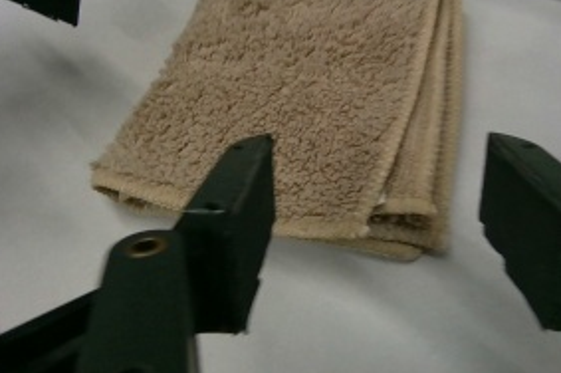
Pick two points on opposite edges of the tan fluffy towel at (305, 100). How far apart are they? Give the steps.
Physical span ≈ 12.9 cm
Opposite edges: (152, 85), (458, 115)
Apparent span = √((458 − 152)² + (115 − 85)²) = 307 px
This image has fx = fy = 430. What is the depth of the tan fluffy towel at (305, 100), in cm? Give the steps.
Depth = focal length × physical span ÷ apparent span = 430 × 12.9 ÷ 307 = 18.1 cm
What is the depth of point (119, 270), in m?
0.060
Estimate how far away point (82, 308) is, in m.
0.063
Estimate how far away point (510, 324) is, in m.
0.120
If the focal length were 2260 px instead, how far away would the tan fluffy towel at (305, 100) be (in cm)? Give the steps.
Depth = focal length × physical span ÷ apparent span = 2260 × 12.9 ÷ 307 = 95.0 cm
